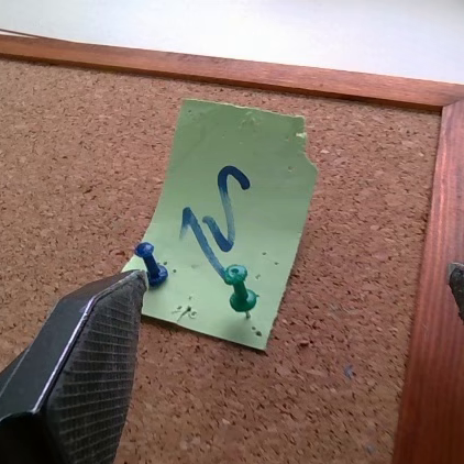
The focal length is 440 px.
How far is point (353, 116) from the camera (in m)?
0.17
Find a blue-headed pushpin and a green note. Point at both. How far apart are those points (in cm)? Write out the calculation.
Blue-headed pushpin: pixel (144, 250), depth ≈ 12.2 cm
Green note: pixel (239, 159), depth ≈ 14.5 cm
Gap in the image plane ≈ 4.0 cm
Depth gap = 14.5 - 12.2 = 2.3 cm
Distance = sqrt(gap in the image plane^2 + depth gap^2) = sqrt(4.0^2 + 2.3^2) = 4.6 cm
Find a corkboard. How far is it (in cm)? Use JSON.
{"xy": [34, 164], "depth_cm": 16.9}
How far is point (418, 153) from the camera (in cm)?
15.7
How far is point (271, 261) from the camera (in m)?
0.13
